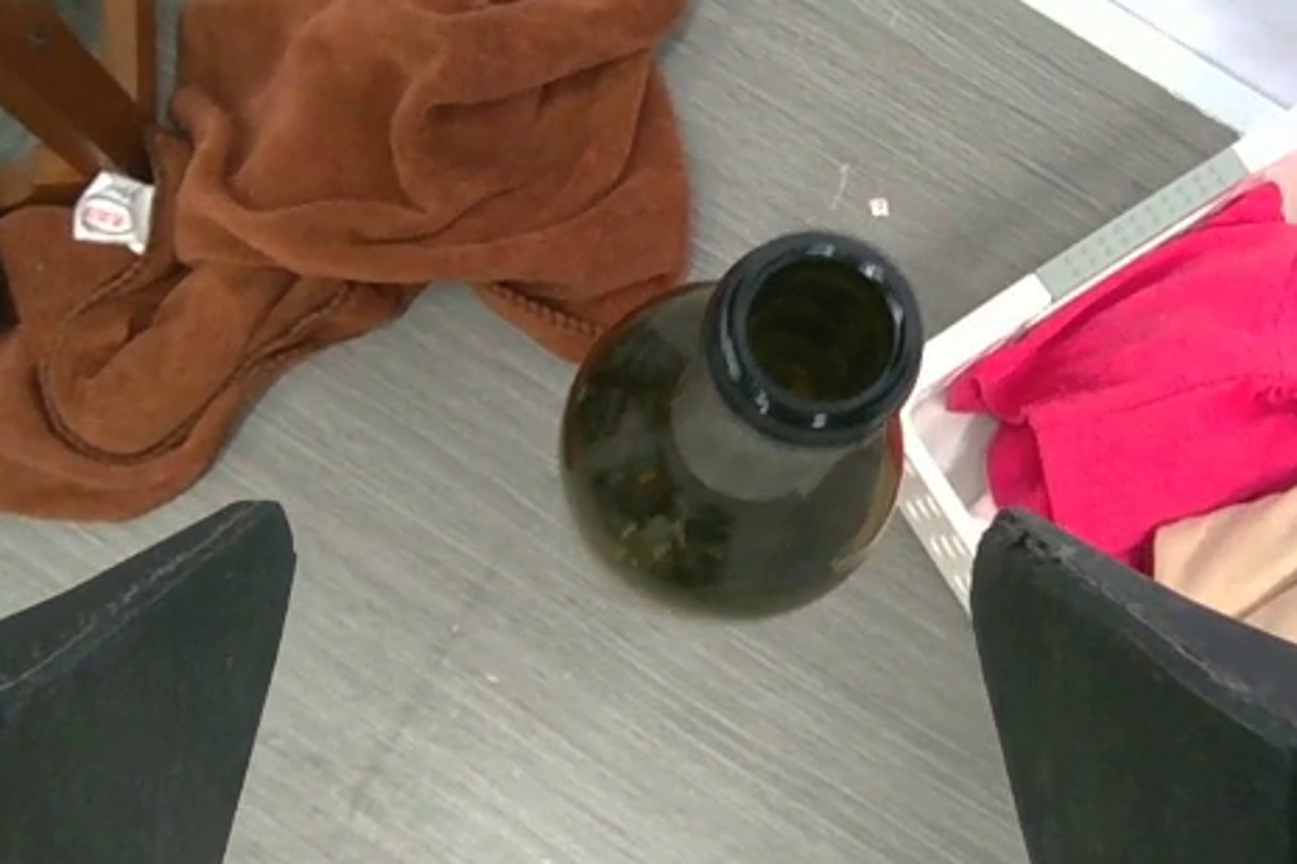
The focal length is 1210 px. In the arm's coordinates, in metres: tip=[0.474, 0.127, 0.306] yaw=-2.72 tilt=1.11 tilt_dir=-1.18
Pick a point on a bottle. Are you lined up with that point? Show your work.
Bottle: at (736, 392)
Spot straight below the gripper: (581, 619)
Gap right in the picture ~ 0.015 m
Gap up in the picture ~ 0.017 m
Picture right, in the arm's axes = (cos(yaw), sin(yaw)) = (cos(-2.72), sin(-2.72)) = (-0.912, -0.409)
Picture up, in the arm's axes = (-sin(yaw), cos(yaw)) = (0.409, -0.912)
Move = gap right * picture right + gap up * picture up = 0.015 * (-0.912, -0.409) + 0.017 * (0.409, -0.912) = (-0.007, -0.022) m
New position = tip + move = (0.474, 0.127) + (-0.007, -0.022) = (0.467, 0.105) m
Distance to move = sqrt((-0.007)**2 + (-0.022)**2) = 0.023 m
Lined up (within 0.02 m)? 0.023 >= 0.02, so no
